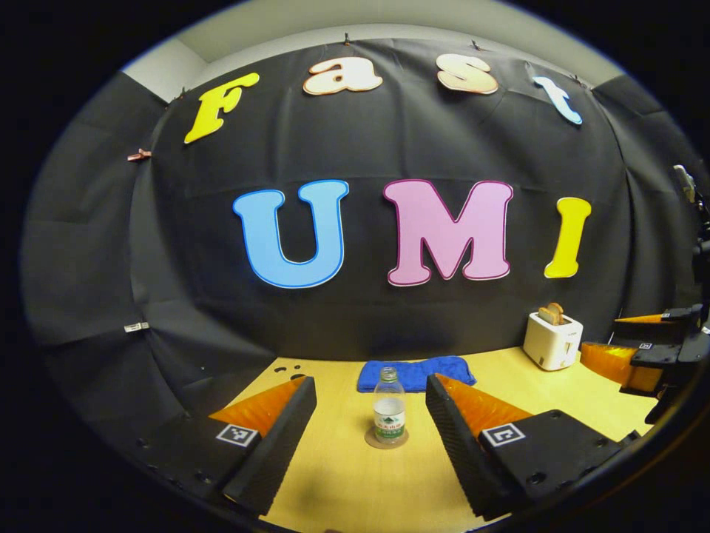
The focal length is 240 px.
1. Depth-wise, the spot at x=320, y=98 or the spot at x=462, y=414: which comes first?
The spot at x=462, y=414.
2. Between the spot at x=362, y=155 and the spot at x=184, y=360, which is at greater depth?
The spot at x=184, y=360.
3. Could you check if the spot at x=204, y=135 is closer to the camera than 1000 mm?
Yes.
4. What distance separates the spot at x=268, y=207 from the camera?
592 mm.
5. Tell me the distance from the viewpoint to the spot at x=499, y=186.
514 mm.
